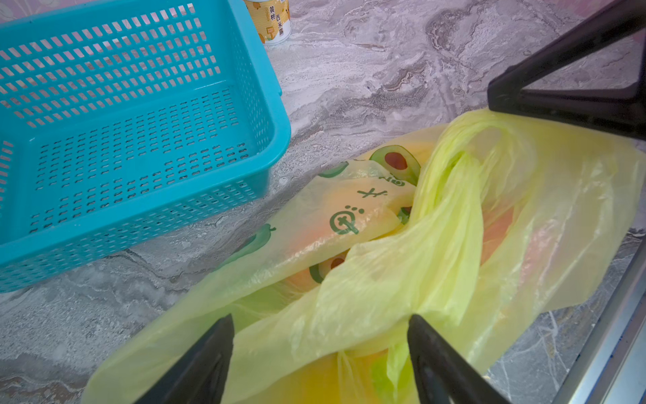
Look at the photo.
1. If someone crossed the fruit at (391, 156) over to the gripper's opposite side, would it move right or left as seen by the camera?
Left
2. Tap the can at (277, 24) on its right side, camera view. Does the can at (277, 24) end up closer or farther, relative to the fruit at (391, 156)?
Farther
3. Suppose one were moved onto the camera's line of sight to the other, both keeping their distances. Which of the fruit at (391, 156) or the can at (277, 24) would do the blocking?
The fruit
